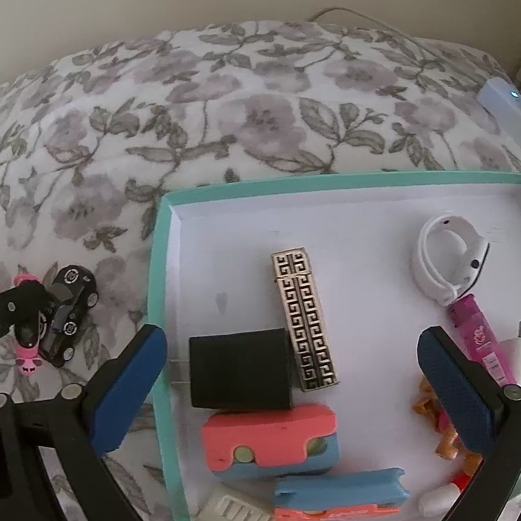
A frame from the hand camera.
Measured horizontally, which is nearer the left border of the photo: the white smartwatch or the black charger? the black charger
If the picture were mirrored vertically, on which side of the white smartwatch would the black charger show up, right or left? left
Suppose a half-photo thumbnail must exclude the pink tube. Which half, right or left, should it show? left
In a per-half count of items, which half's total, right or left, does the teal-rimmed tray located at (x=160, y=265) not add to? right
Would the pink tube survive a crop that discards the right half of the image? no
